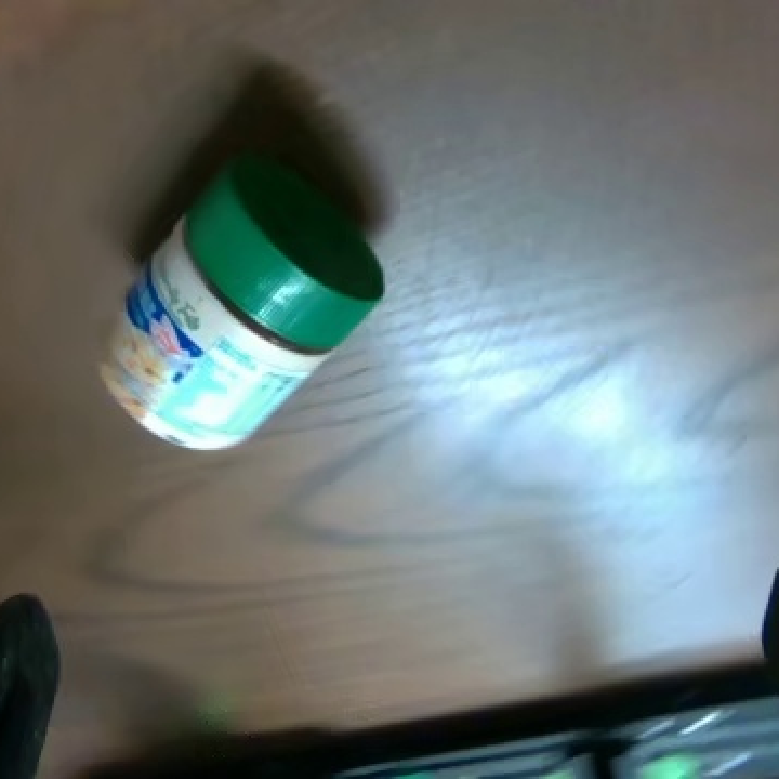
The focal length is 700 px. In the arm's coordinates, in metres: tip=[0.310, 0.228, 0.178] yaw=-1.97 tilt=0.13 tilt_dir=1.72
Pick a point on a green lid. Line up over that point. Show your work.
Green lid: at (278, 247)
Going straight down, the gripper lands at: (453, 239)
Error right in the picture: about -0.050 m
Error up in the picture: about 0.014 m
Picture right, in the arm's axes = (cos(yaw), sin(yaw)) = (cos(-1.97), sin(-1.97)) = (-0.389, -0.921)
Picture up, in the arm's axes = (-sin(yaw), cos(yaw)) = (0.921, -0.389)
Move = error right * picture right + error up * picture up = -0.050 * (-0.389, -0.921) + 0.014 * (0.921, -0.389) = (0.032, 0.041) m
New position = tip + move = (0.310, 0.228) + (0.032, 0.041) = (0.342, 0.269) m
Distance to move = sqrt(0.032^2 + 0.041^2) = 0.052 m
Lined up before moving (within 0.02 m)? 0.052 >= 0.02, so no
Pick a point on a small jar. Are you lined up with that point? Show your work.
Small jar: at (258, 288)
Going straight down, the gripper lands at: (453, 239)
Error right in the picture: about -0.056 m
Error up in the picture: about 0.001 m
Picture right, in the arm's axes = (cos(yaw), sin(yaw)) = (cos(-1.97), sin(-1.97)) = (-0.389, -0.921)
Picture up, in the arm's axes = (-sin(yaw), cos(yaw)) = (0.921, -0.389)
Move = error right * picture right + error up * picture up = -0.056 * (-0.389, -0.921) + 0.001 * (0.921, -0.389) = (0.023, 0.051) m
New position = tip + move = (0.310, 0.228) + (0.023, 0.051) = (0.333, 0.279) m
Distance to move = sqrt(0.023^2 + 0.051^2) = 0.056 m
Lined up (within 0.02 m)? 0.056 >= 0.02, so no
